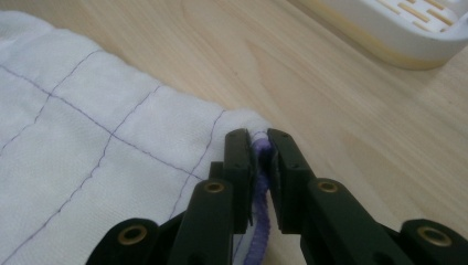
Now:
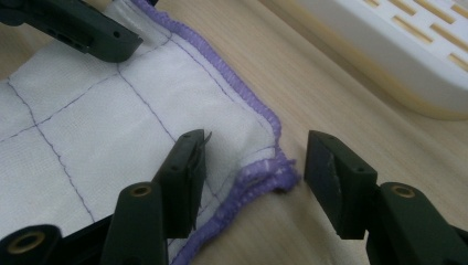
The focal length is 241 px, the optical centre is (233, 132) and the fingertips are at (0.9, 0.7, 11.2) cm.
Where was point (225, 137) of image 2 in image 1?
[240, 60]
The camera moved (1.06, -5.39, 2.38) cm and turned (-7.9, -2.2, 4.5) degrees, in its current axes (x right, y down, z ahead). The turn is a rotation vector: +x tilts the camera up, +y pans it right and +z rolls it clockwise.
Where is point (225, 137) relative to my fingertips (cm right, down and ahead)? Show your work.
In image 1: (240, 60)
Lens distortion: small
Corrected for the turn = (240, 60) rotated by (7.9, 2.2, -4.5) degrees = (243, 21)
Parallax in y = 21 - 137 = -116 px
Pixels from centre = 21 - 132 = -111 px
Depth = (focal length * move down - pixels from centre * move ahead) / parallax = (241 * (-5.39) - (-111) * 2.38) / (-116) = (-1298.99 - (-264.18)) / (-116) = -1034.81 / (-116) = 8.9 cm
Right of the camera = (x - centre x) * depth / focal length = (225 - 233) * 8.9 / 241 = -0.3 cm
Down from the camera = (y - centre y) * depth / focal length = (137 - 132) * 8.9 / 241 = 0.2 cm
Offset = (right, down, depth) - fingertips = (-0.3, 0.2, 8.9) - (0.9, 0.7, 11.2) = (-1.2, -0.5, -2.3) cm
Would closing now pinch that exact spot? maybe
